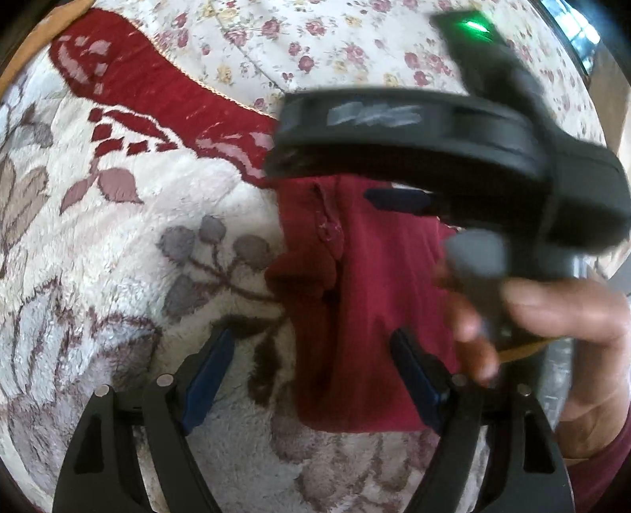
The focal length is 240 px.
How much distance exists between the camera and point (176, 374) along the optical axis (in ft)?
0.226

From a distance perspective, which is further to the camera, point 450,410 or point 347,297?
point 347,297

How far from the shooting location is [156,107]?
0.599ft

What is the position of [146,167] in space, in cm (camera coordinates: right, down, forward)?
(-13.3, -7.2, 15.0)

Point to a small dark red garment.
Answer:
(376, 296)

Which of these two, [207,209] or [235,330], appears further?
[207,209]

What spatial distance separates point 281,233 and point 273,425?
0.120 metres

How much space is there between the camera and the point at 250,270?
0.141 m

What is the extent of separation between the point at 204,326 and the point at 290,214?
94 millimetres

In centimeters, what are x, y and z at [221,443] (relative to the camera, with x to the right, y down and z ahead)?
(-4.4, 8.7, 8.3)

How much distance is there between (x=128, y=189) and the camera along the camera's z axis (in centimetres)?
13.2

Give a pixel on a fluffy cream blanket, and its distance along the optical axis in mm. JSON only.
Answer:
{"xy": [138, 244], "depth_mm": 111}

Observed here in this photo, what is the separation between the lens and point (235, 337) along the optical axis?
0.116 meters

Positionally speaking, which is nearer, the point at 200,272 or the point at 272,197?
the point at 200,272

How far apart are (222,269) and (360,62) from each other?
28.8 centimetres

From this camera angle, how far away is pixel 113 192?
0.126m

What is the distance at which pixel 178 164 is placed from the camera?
16.0 centimetres

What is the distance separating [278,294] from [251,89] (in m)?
0.258

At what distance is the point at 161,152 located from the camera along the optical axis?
6.47 inches
